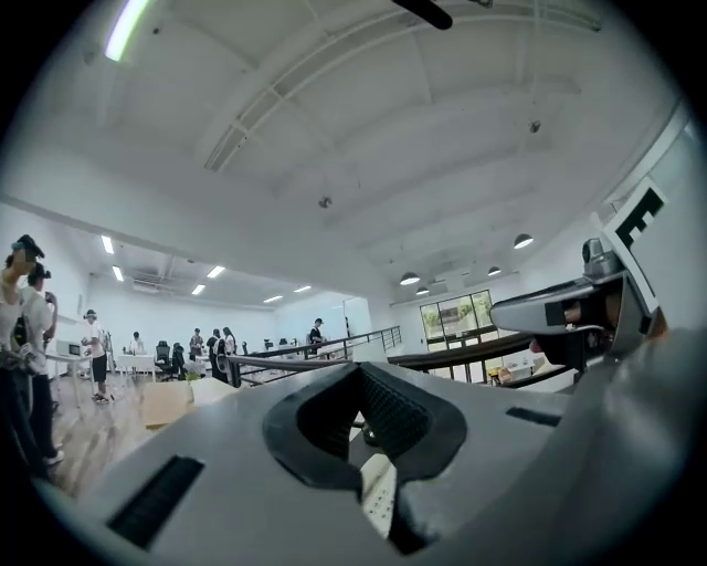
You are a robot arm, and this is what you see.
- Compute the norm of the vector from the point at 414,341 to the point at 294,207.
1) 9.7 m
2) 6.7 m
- 2)
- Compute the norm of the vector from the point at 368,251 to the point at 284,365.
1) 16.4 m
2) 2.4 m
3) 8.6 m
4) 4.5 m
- 4)
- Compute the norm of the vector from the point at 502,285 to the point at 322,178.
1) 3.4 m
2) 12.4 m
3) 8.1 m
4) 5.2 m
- 3)
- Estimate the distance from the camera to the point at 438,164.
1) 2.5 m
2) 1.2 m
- 1)
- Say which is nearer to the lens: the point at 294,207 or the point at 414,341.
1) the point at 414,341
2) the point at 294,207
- 2)
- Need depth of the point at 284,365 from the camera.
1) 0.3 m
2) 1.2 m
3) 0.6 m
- 2)
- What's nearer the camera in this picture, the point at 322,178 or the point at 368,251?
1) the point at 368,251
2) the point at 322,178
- 2)
